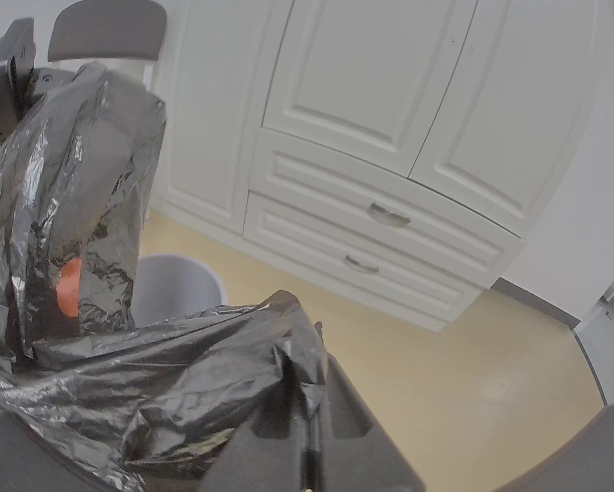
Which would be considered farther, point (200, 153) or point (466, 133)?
point (200, 153)

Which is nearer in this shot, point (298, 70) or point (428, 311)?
point (298, 70)

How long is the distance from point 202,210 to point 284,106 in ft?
1.526

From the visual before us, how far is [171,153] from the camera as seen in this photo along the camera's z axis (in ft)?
2.153

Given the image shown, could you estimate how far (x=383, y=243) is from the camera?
1.957ft

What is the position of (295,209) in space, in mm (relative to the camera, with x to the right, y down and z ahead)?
(-34, -106, 627)

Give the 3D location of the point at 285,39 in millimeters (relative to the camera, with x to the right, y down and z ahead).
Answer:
(-52, -492, 398)

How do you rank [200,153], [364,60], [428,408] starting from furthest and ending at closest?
[200,153]
[428,408]
[364,60]

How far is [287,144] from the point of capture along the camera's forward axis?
20.88 inches

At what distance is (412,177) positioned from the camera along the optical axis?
49.2 cm

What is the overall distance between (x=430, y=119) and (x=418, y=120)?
1.13 inches

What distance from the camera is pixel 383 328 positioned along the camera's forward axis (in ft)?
2.266

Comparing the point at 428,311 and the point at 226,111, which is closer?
the point at 226,111

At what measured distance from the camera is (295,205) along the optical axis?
0.614m

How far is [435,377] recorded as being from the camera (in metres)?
0.567

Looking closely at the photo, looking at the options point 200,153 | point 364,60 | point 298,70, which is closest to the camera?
point 364,60

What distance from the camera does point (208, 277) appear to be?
0.382 m

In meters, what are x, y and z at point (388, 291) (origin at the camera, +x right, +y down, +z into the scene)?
(0.263, 0.147, 0.681)

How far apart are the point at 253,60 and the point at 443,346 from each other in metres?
1.076

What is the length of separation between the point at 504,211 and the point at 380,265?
14.99 inches

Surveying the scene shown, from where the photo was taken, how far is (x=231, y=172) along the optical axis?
2.064 ft

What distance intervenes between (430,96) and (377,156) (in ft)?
0.612

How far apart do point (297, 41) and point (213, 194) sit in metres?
0.516
